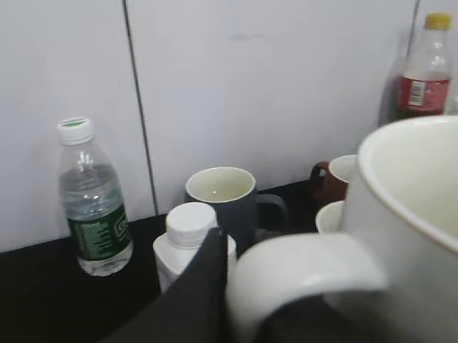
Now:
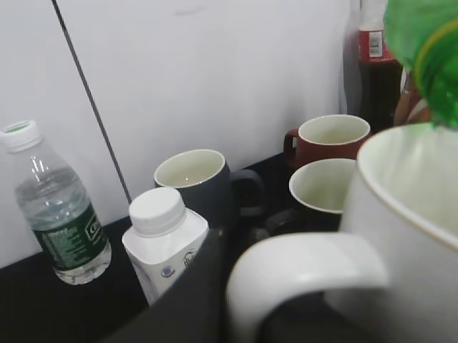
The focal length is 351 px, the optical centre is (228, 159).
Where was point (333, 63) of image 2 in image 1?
[372, 103]
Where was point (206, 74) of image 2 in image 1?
[249, 96]
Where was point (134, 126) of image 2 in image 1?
[173, 133]
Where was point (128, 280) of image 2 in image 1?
[145, 281]
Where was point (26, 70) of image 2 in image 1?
[87, 68]
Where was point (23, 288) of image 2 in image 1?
[45, 270]
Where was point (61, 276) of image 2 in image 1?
[82, 265]
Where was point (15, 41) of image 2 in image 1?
[82, 40]
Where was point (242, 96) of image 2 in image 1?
[278, 121]
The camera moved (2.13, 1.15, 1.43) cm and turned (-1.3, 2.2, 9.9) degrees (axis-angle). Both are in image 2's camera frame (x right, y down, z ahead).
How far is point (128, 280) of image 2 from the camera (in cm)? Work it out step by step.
Same point in image 1: (145, 281)
Lens distortion: small
Without the rotation = (145, 281) rotated by (1.3, -2.2, -9.9) degrees = (153, 287)
Disparity in x = 153 - 128 = 25 px
Pixels from centre = 153 - 228 = -75 px
Depth = (focal length × move right - pixels from centre × move ahead) / disparity = (351 × 2.13 - (-75) × 1.43) / 25 = (747.63 - (-107.25)) / 25 = 854.88 / 25 = 34.2 cm
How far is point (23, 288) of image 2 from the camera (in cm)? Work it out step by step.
Same point in image 1: (45, 270)
Lens distortion: small
Without the rotation = (45, 270) rotated by (1.3, -2.2, -9.9) degrees = (51, 295)
Disparity in x = 51 - 23 = 28 px
Pixels from centre = 51 - 228 = -177 px
Depth = (focal length × move right - pixels from centre × move ahead) / disparity = (351 × 2.13 - (-177) × 1.43) / 28 = (747.63 - (-253.11)) / 28 = 1000.74 / 28 = 35.7 cm
